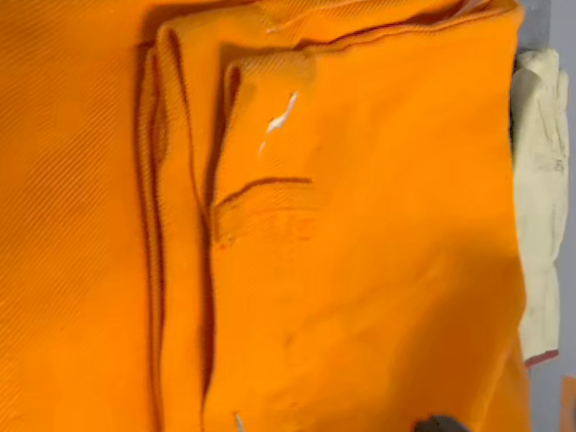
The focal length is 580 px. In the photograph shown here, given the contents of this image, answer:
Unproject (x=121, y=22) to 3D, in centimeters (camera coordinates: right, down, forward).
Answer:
(-4.6, -5.1, 15.4)

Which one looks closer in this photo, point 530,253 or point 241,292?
point 241,292

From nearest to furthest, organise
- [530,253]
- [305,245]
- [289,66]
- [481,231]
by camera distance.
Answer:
[289,66], [305,245], [481,231], [530,253]

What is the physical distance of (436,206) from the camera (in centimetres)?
31.5

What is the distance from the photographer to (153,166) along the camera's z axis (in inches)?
6.72

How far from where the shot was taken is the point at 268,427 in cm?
23.0

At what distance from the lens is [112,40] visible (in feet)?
0.504

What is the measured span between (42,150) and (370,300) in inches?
6.84

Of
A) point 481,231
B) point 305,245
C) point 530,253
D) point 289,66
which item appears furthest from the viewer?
point 530,253

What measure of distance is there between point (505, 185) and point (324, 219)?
0.509 ft

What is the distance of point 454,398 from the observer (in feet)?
0.981

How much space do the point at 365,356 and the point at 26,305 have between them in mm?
165

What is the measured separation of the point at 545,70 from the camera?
53.2cm

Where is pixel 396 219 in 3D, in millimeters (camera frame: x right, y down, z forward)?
(46, -1, 291)

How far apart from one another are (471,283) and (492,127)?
0.080m

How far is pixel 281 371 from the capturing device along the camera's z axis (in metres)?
0.234

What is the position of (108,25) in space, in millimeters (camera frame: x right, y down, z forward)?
(-49, -49, 151)

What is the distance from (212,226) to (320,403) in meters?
0.095

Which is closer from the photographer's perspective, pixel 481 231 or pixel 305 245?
pixel 305 245

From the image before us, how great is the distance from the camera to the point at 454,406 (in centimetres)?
29.7

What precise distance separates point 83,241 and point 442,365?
0.198 m

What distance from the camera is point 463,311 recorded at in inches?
12.69
